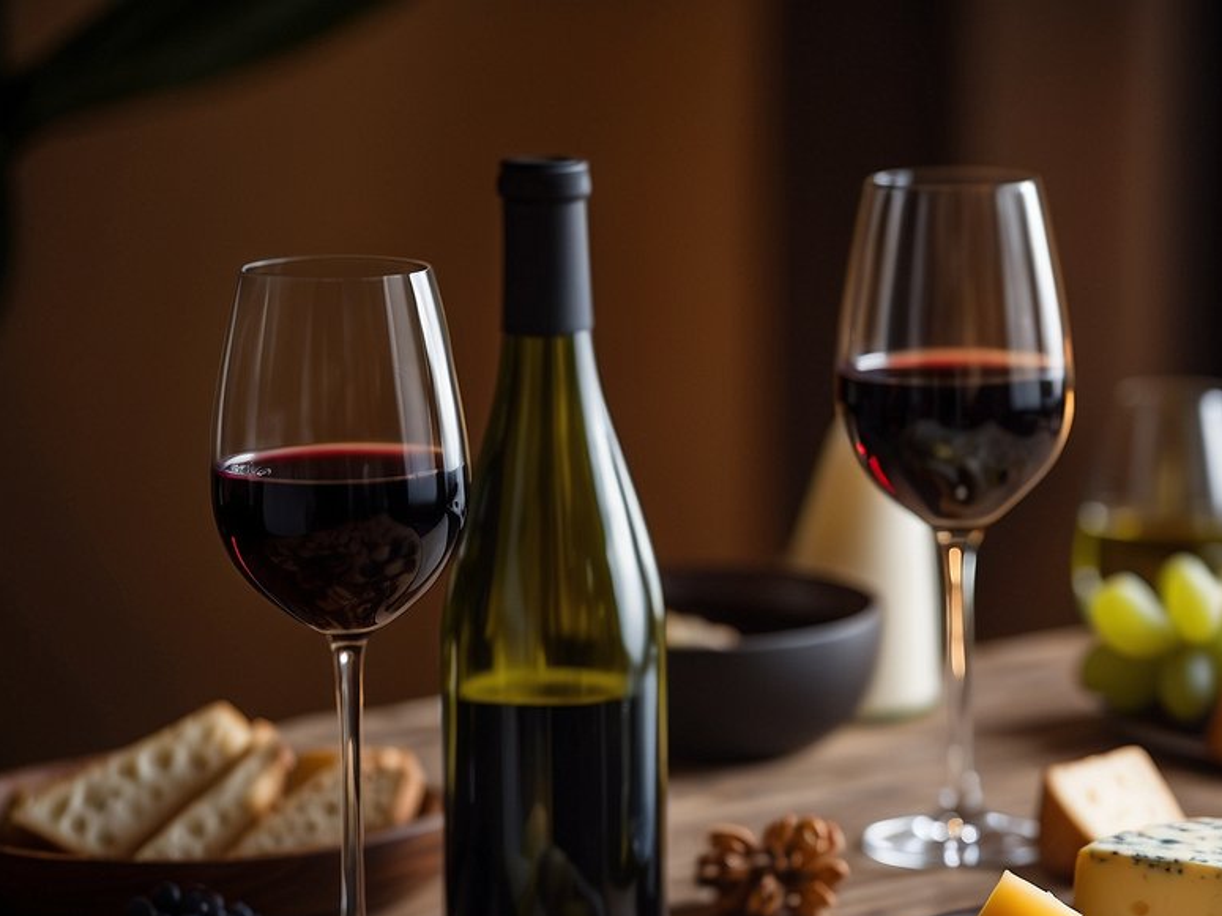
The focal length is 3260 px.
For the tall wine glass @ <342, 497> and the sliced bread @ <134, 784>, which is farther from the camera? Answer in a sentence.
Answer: Of the tall wine glass @ <342, 497> and the sliced bread @ <134, 784>, the more distant from the viewpoint is the sliced bread.
